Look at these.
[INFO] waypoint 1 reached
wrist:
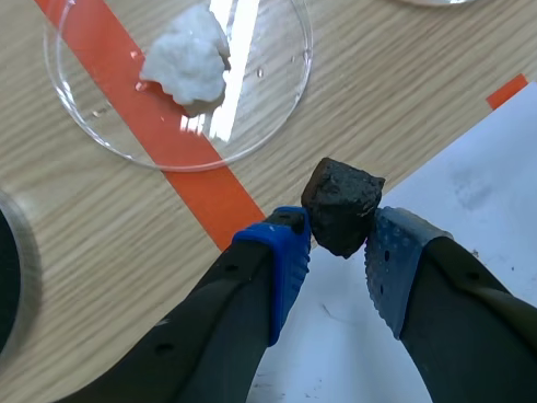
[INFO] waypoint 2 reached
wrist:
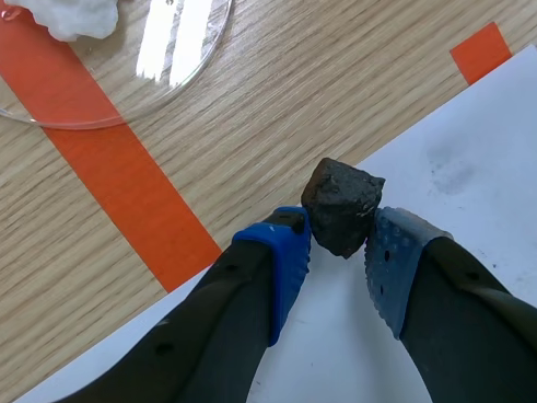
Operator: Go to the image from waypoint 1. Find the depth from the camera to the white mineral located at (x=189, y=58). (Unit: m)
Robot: 0.142 m
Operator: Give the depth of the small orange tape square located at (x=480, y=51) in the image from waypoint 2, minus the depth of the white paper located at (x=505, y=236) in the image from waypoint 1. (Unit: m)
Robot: -0.021 m
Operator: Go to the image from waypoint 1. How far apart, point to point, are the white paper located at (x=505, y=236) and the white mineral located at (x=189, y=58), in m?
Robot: 0.131 m
